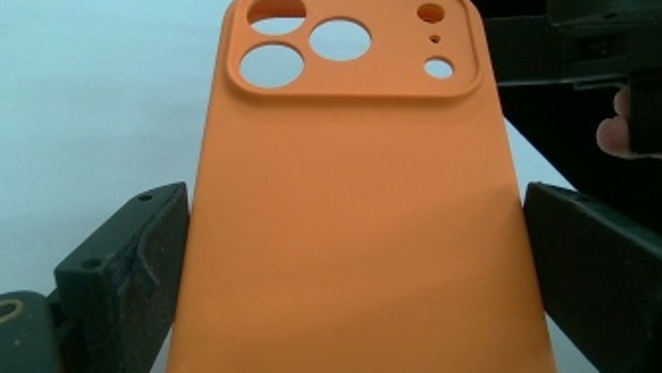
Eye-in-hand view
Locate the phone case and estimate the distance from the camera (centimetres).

(356,231), 8.5 centimetres

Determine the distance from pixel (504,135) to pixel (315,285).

approximately 5.3 centimetres

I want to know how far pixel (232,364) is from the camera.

approximately 7.4 centimetres

